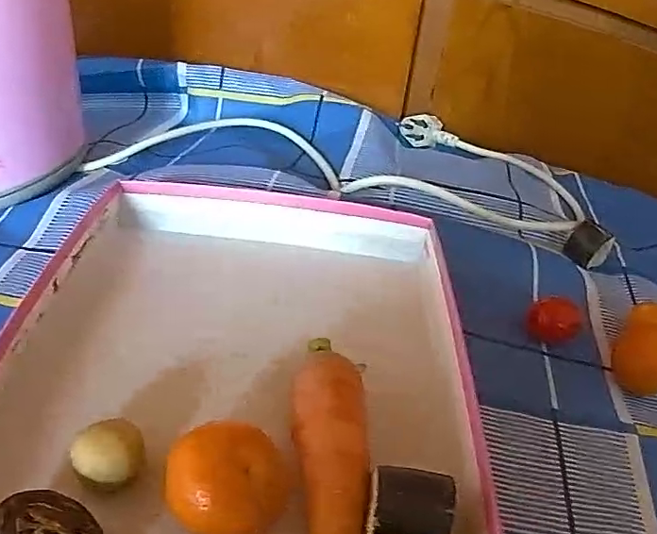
Which is farther away in this picture, point 23,415 or point 45,16? -> point 45,16
Is point 167,508 more distant from the camera than 10 centimeters? -> yes
Estimate the distance from the camera to point 137,415. [cm] Just the number. -> 22
Point 639,254 or point 102,460: which one is nearer the camera? -> point 102,460
